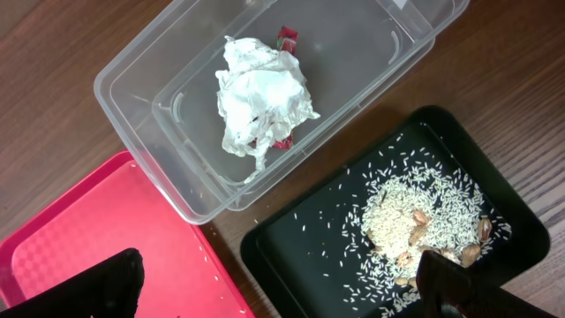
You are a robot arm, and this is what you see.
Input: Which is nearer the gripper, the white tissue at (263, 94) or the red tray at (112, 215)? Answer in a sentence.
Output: Of the red tray at (112, 215) and the white tissue at (263, 94), the manipulator's fingertips sit nearer to the white tissue.
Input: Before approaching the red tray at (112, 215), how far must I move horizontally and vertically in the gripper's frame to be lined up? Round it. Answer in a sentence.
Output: To line the gripper up with the red tray at (112, 215) in its own frame, it should move 23 cm to the left and 16 cm down.
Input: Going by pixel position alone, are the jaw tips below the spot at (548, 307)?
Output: No.
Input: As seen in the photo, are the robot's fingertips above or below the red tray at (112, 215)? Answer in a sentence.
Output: The robot's fingertips appear below the red tray at (112, 215) in the photo.
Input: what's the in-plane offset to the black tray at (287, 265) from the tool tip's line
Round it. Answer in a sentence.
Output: In the plane perpendicular to the gripper's axis, the tool must move to align with the black tray at (287, 265) by 1 cm to the right and 19 cm down.
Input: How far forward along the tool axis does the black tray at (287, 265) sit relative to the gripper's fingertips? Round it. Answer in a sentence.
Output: Along where the gripper points, the separation between its tips and the black tray at (287, 265) is 19 cm.
